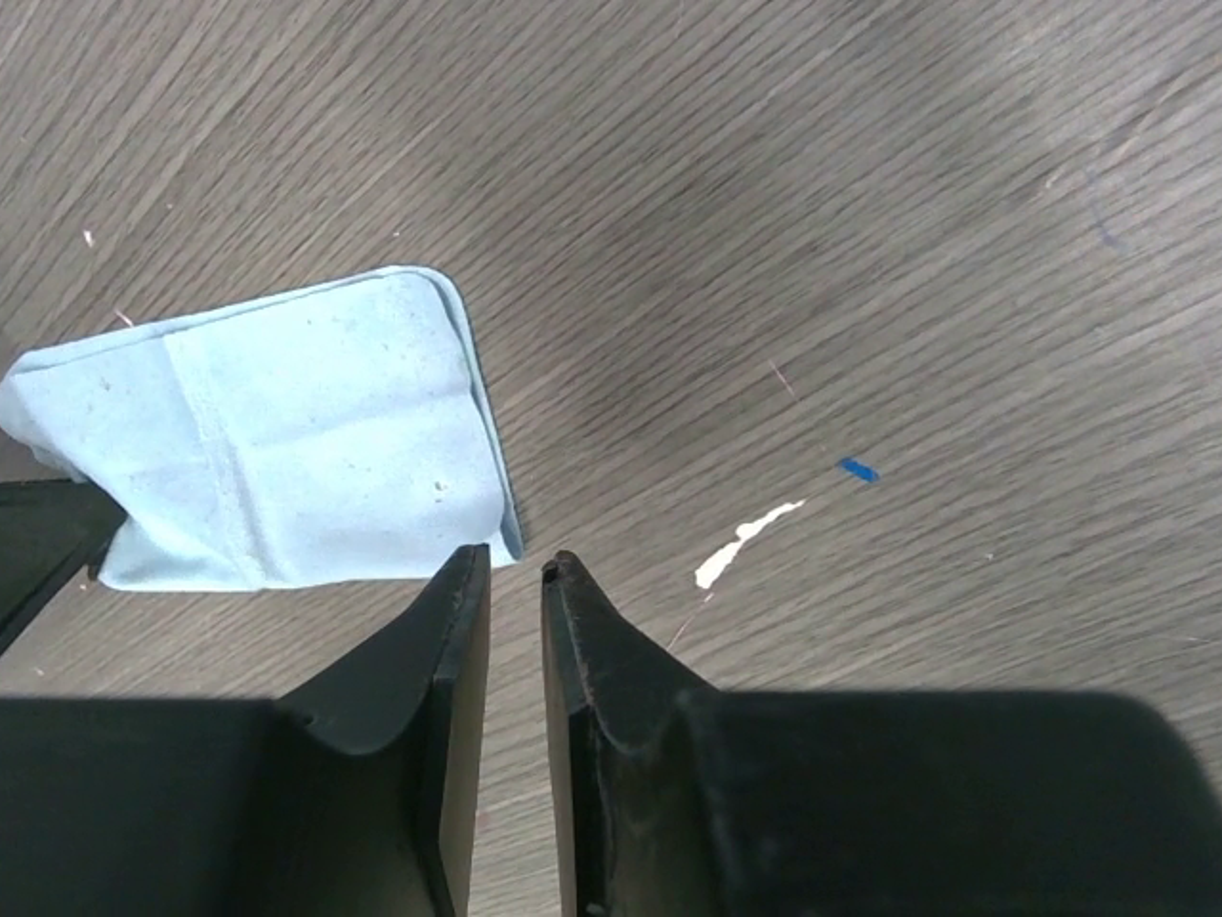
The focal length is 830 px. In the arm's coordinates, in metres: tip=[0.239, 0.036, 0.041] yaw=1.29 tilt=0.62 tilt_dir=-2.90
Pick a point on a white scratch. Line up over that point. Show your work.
White scratch: at (747, 530)
Spot straight below the gripper: (564, 503)
Error right in the image ≈ 0.039 m
Error up in the image ≈ -0.001 m
Image right, in the arm's axes = (cos(yaw), sin(yaw)) = (cos(1.29), sin(1.29)) = (0.277, 0.961)
Image up, in the arm's axes = (-sin(yaw), cos(yaw)) = (-0.961, 0.277)
Move = error right · image right + error up · image up = 0.039 · (0.277, 0.961) + (-0.001) · (-0.961, 0.277) = (0.012, 0.037) m
New position = tip + move = (0.239, 0.036) + (0.012, 0.037) = (0.251, 0.073) m
Length of the move = √(0.012² + 0.037²) = 0.039 m
Lined up before the move (within 0.02 m)? 0.039 ≥ 0.02, so no
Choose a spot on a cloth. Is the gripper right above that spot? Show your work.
Cloth: at (275, 421)
Spot straight below the gripper: (564, 503)
Error right in the image ≈ -0.070 m
Error up in the image ≈ 0.012 m
Image right, in the arm's axes = (cos(yaw), sin(yaw)) = (cos(1.29), sin(1.29)) = (0.277, 0.961)
Image up, in the arm's axes = (-sin(yaw), cos(yaw)) = (-0.961, 0.277)
Move = error right · image right + error up · image up = -0.070 · (0.277, 0.961) + 0.012 · (-0.961, 0.277) = (-0.031, -0.064) m
New position = tip + move = (0.239, 0.036) + (-0.031, -0.064) = (0.208, -0.028) m
Length of the move = √((-0.031)² + (-0.064)²) = 0.071 m
Lined up (within 0.02 m)? 0.071 ≥ 0.02, so no
